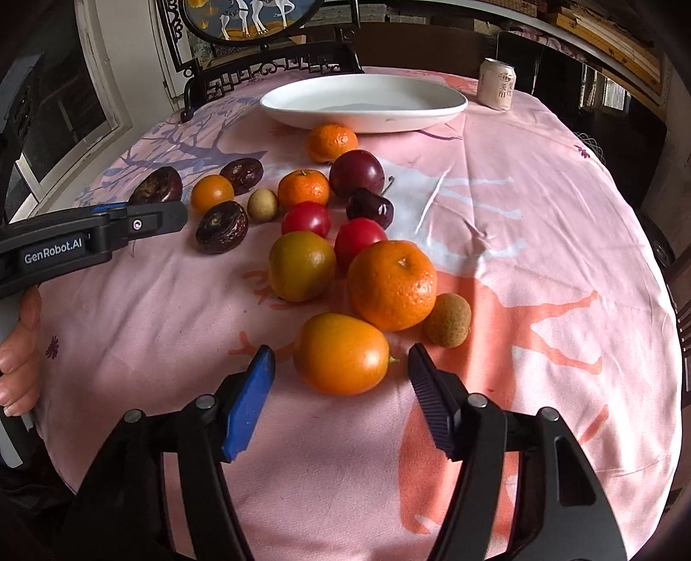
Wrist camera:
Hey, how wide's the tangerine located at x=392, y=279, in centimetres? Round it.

Around 4 centimetres across.

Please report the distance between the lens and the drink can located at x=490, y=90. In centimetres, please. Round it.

The drink can located at x=490, y=90 sits about 30 centimetres away.

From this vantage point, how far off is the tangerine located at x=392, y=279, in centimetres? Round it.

I'd estimate 10 centimetres.

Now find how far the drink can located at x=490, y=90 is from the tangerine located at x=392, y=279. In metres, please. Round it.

0.44 metres or so.

